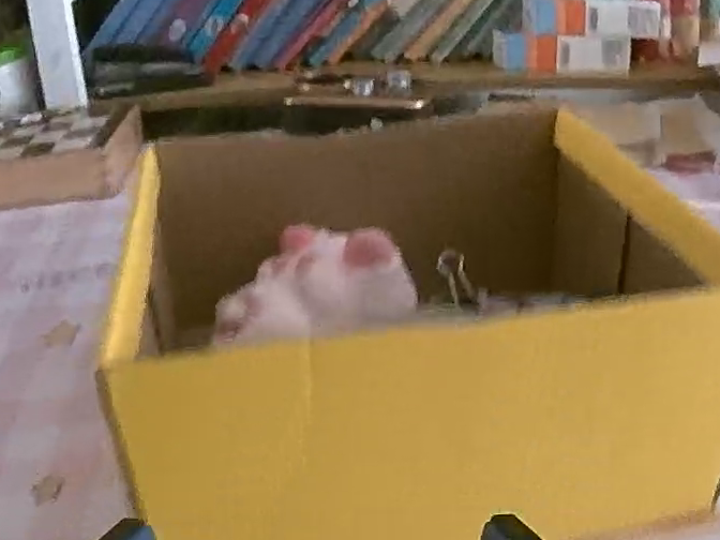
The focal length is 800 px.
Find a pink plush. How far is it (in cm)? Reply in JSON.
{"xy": [318, 281], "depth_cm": 37.6}
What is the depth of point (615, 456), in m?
0.29
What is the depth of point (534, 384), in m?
0.26
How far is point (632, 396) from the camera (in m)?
0.27
